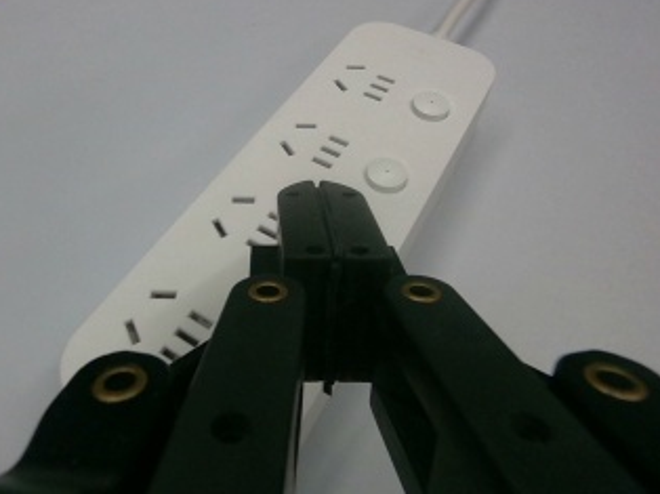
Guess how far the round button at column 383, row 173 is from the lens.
The round button at column 383, row 173 has a depth from the camera of 6 in.
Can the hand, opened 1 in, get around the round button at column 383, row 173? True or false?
True.
